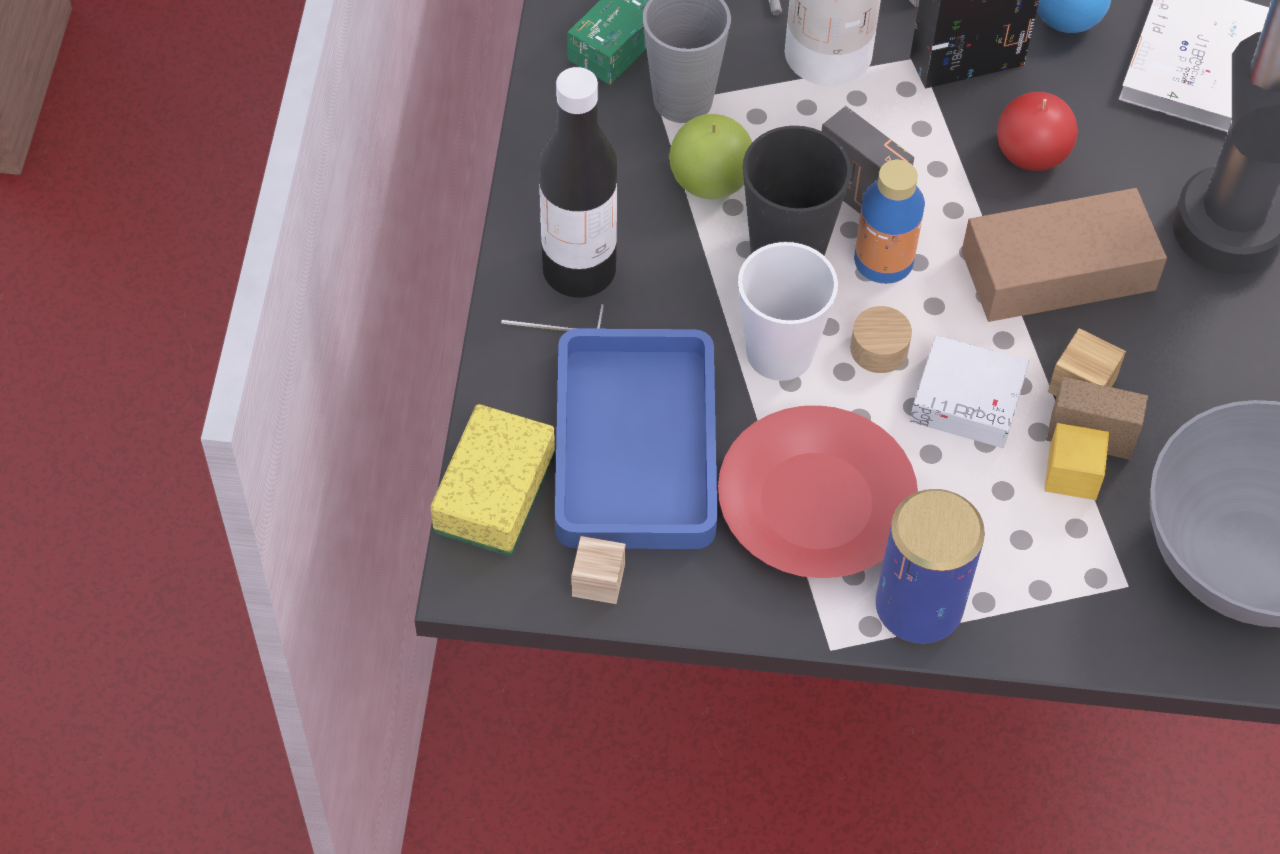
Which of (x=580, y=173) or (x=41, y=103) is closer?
(x=580, y=173)

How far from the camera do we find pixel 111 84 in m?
3.20

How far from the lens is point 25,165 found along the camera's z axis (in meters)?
3.13

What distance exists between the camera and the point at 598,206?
182.7cm

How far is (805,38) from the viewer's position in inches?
78.88

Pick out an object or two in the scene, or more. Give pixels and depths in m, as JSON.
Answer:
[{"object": "sponge", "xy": [493, 480], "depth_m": 1.786}, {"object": "hex key", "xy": [554, 327], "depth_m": 1.904}]

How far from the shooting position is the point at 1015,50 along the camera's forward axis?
2034 mm

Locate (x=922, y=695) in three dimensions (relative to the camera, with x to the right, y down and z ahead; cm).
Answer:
(32.6, 30.9, 274.3)

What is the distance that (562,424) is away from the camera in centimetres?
183.0

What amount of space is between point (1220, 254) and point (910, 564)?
0.45 m

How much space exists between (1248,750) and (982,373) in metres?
1.04

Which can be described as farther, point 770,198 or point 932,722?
point 932,722

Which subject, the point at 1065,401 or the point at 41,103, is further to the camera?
the point at 41,103

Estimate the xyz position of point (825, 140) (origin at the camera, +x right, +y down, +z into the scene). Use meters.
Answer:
(0.146, -0.225, 1.870)

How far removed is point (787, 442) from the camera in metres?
1.84

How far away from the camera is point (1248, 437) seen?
181.1 cm

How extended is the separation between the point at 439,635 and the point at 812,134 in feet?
1.60

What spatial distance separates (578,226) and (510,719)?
101.1 cm
